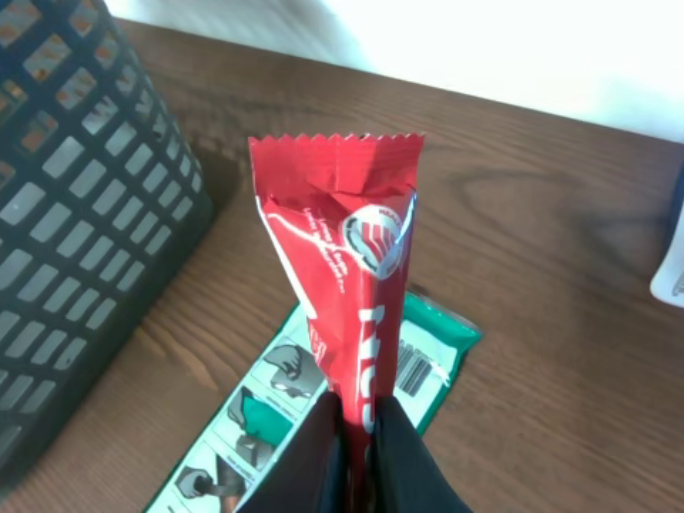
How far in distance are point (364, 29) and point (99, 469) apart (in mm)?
454

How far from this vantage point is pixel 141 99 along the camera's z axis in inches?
13.00

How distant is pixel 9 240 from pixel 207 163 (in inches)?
9.35

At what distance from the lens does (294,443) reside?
72mm

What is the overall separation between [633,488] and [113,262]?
0.388 meters

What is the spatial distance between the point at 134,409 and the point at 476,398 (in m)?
0.273

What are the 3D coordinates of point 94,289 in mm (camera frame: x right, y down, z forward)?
(-187, 25, 355)

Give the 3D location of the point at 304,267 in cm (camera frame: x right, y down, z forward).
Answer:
(-0.7, 0.2, 8.4)

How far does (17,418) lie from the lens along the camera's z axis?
34.2 centimetres

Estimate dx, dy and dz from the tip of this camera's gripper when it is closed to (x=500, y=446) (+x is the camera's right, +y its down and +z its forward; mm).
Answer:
(103, 93, 208)

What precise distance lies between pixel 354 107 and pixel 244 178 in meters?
0.135

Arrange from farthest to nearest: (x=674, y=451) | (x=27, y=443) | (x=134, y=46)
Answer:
1. (x=134, y=46)
2. (x=27, y=443)
3. (x=674, y=451)

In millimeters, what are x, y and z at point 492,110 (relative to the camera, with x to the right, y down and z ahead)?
(143, -139, 435)

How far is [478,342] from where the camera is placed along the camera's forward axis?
33.8 cm

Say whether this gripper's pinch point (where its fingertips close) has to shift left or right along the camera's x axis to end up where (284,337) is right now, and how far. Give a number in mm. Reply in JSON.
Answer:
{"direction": "left", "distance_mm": 47}

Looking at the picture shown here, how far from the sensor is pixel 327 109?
19.33 inches

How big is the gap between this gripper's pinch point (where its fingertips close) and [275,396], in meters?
0.262

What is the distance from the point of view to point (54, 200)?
0.299m

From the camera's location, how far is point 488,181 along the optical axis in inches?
15.74

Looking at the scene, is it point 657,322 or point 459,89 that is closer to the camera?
point 657,322

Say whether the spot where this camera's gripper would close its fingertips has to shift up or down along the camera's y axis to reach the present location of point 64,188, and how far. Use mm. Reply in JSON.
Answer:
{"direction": "up", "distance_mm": 77}

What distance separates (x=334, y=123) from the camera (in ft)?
1.568

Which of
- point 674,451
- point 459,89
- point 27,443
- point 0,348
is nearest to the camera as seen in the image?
point 674,451

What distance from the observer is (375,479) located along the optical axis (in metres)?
0.076

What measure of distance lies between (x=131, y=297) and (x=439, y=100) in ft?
1.112

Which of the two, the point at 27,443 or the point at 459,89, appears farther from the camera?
the point at 459,89
